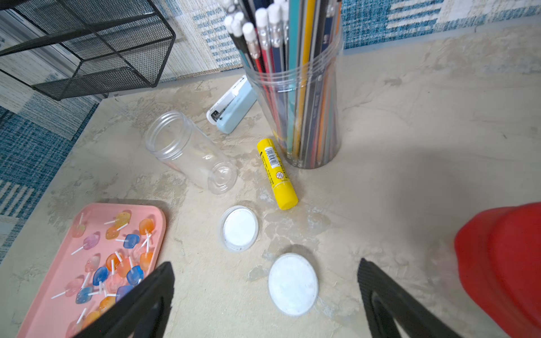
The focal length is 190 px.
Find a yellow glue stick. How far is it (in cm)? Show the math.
Position in the image: (276, 172)
Edge pixels: (262, 139), (290, 208)
Apparent span = sqrt((290 - 262)**2 + (208 - 139)**2) = 74 px
Actual span ~ 9.9 cm
Depth = focal length * actual span / apparent span = 190 * 9.9 / 74 = 25.4 cm
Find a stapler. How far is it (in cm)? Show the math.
Position in the image: (231, 107)
Edge pixels: (223, 94), (245, 115)
Apparent span = sqrt((245 - 223)**2 + (115 - 94)**2) = 30 px
Actual span ~ 5.2 cm
Depth = focal length * actual span / apparent span = 190 * 5.2 / 30 = 32.9 cm
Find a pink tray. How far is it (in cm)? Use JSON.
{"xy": [50, 292], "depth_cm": 31.0}
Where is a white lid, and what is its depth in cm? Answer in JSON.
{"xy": [292, 284], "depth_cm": 20.3}
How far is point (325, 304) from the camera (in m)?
0.20
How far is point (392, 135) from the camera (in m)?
0.24
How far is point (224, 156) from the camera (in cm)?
27.7
